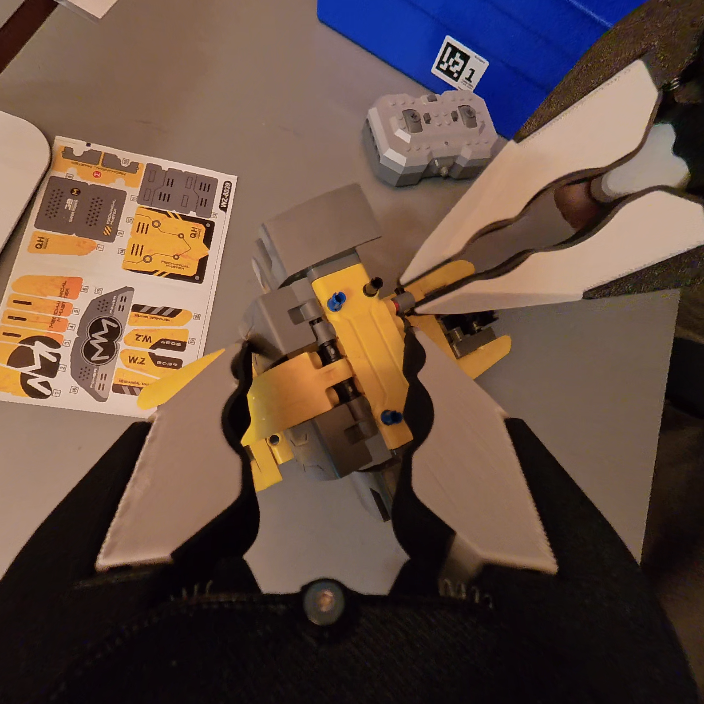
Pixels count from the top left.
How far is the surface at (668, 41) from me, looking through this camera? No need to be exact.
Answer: 13 centimeters.
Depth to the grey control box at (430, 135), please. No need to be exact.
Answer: 29 centimeters.
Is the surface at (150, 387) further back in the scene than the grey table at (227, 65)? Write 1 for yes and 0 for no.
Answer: 0
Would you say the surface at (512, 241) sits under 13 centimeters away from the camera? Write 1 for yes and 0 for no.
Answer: 0
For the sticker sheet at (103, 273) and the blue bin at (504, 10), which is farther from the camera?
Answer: The blue bin.
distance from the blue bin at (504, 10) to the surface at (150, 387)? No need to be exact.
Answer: 34 centimeters.
